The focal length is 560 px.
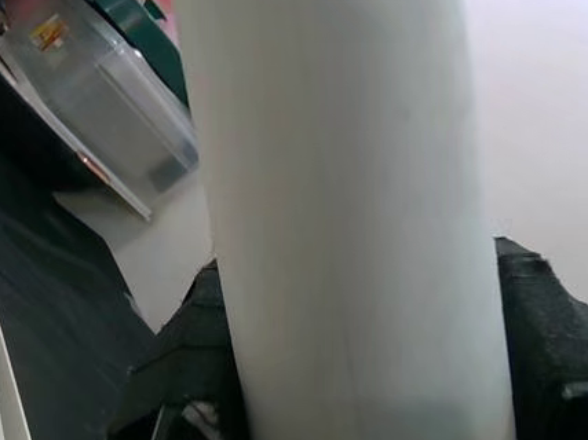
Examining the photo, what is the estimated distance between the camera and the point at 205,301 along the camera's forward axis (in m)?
0.075

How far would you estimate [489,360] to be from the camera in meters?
0.061

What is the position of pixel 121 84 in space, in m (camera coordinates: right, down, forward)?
(-0.215, -0.170, 0.707)

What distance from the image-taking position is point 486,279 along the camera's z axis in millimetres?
60

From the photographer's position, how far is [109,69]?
692mm

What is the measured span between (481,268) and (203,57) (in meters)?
0.038

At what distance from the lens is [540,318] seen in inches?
2.55

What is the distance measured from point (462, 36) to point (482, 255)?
0.024 m

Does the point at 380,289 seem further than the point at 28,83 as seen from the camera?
No

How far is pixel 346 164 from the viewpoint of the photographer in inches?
2.17

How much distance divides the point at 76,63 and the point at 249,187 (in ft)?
2.291

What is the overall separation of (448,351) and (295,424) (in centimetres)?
1.8

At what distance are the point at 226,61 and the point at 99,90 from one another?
0.705 m

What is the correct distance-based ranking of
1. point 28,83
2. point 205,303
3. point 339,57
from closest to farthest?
point 339,57 → point 205,303 → point 28,83

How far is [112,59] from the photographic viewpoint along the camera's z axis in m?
0.685

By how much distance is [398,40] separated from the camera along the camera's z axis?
2.17 inches

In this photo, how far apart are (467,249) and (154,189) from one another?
0.797 meters

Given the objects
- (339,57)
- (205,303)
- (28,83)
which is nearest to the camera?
(339,57)

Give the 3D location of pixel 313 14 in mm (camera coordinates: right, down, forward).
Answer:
(2, -20, 55)

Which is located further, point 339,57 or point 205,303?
point 205,303

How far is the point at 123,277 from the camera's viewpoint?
83.7cm

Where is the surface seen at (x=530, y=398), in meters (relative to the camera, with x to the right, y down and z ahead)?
(0.026, 0.020, 0.062)
